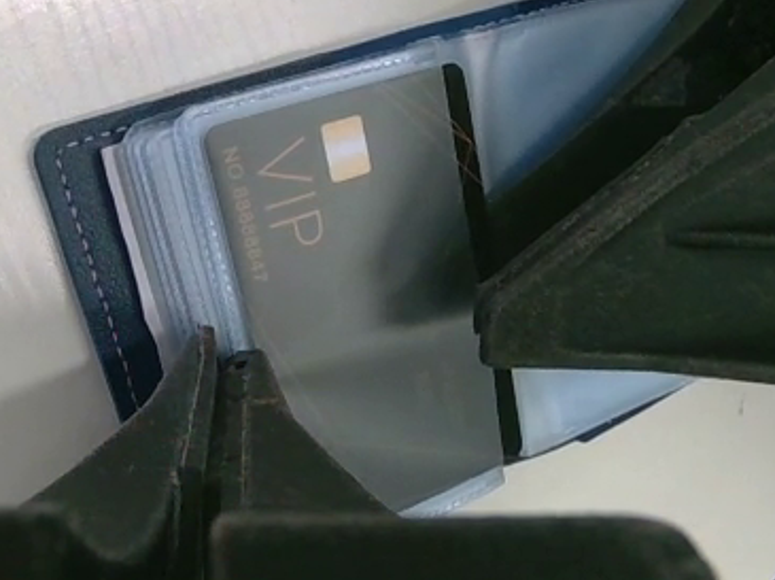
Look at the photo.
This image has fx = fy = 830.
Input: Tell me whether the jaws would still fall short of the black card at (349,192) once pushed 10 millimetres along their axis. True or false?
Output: True.
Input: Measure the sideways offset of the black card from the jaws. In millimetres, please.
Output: Right: 20 millimetres.
